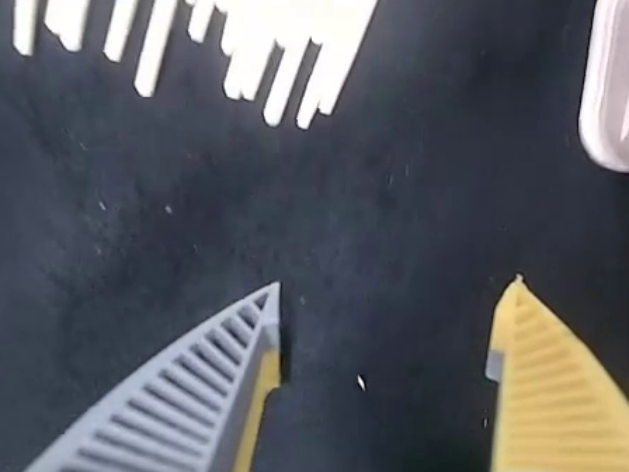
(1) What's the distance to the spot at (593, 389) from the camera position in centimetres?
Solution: 10.0
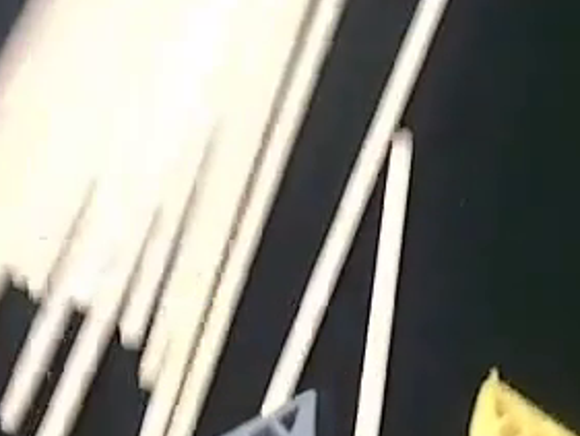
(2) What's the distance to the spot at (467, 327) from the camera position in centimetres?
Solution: 23.3
